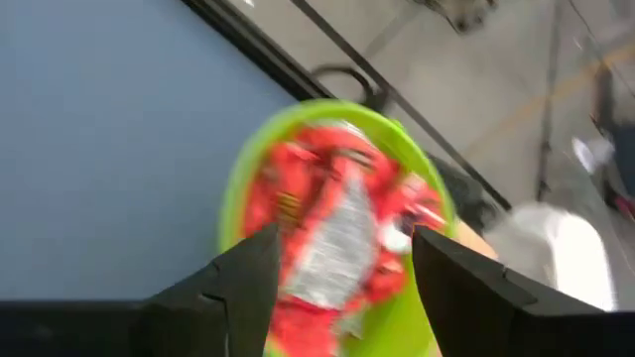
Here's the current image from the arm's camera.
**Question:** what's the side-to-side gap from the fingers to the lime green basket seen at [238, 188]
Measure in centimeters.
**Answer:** Estimate: 4.5 centimeters to the left.

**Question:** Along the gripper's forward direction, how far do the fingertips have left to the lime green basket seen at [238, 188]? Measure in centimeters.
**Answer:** 3.1 centimeters in the pointing direction.

